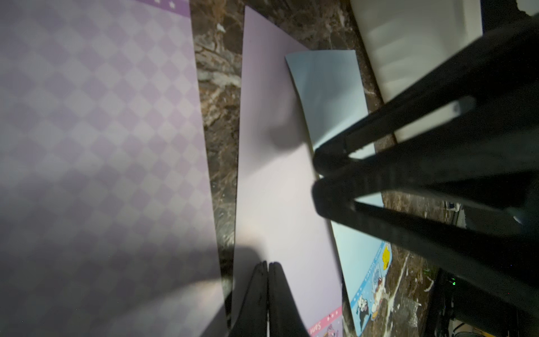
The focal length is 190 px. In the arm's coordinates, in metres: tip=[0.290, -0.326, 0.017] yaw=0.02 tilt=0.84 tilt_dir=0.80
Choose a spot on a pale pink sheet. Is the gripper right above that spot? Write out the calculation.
Pale pink sheet: at (268, 190)
Going straight down, the gripper lands at: (260, 268)
Offset right in the picture ≈ 0.004 m
Offset up in the picture ≈ 0.037 m
Picture right, in the arm's axes = (cos(yaw), sin(yaw)) = (cos(0.02), sin(0.02)) = (1.000, 0.020)
Picture up, in the arm's axes = (-sin(yaw), cos(yaw)) = (-0.020, 1.000)
Move = offset right × picture right + offset up × picture up = 0.004 × (1.000, 0.020) + 0.037 × (-0.020, 1.000) = (0.003, 0.037) m
Target = tip + move = (0.290, -0.326) + (0.003, 0.037) = (0.293, -0.289) m
Length of the move = √(0.003² + 0.037²) = 0.037 m
Lined up (within 0.02 m)? 0.037 ≥ 0.02, so no
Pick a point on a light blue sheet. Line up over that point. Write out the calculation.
Light blue sheet: at (326, 93)
Going straight down, the gripper lands at: (260, 268)
Offset right in the picture ≈ 0.058 m
Offset up in the picture ≈ 0.102 m
Picture right, in the arm's axes = (cos(yaw), sin(yaw)) = (cos(0.02), sin(0.02)) = (1.000, 0.020)
Picture up, in the arm's axes = (-sin(yaw), cos(yaw)) = (-0.020, 1.000)
Move = offset right × picture right + offset up × picture up = 0.058 × (1.000, 0.020) + 0.102 × (-0.020, 1.000) = (0.056, 0.103) m
Target = tip + move = (0.290, -0.326) + (0.056, 0.103) = (0.346, -0.223) m
Length of the move = √(0.056² + 0.103²) = 0.117 m
Lined up before moving (within 0.02 m)? 0.117 ≥ 0.02, so no
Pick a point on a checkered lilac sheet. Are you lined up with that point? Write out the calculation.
Checkered lilac sheet: at (101, 131)
Going straight down, the gripper lands at: (260, 268)
Offset right in the picture ≈ -0.066 m
Offset up in the picture ≈ 0.056 m
Picture right, in the arm's axes = (cos(yaw), sin(yaw)) = (cos(0.02), sin(0.02)) = (1.000, 0.020)
Picture up, in the arm's axes = (-sin(yaw), cos(yaw)) = (-0.020, 1.000)
Move = offset right × picture right + offset up × picture up = -0.066 × (1.000, 0.020) + 0.056 × (-0.020, 1.000) = (-0.067, 0.055) m
Target = tip + move = (0.290, -0.326) + (-0.067, 0.055) = (0.223, -0.271) m
Length of the move = √((-0.067)² + 0.055²) = 0.087 m
Lined up (within 0.02 m)? 0.087 ≥ 0.02, so no
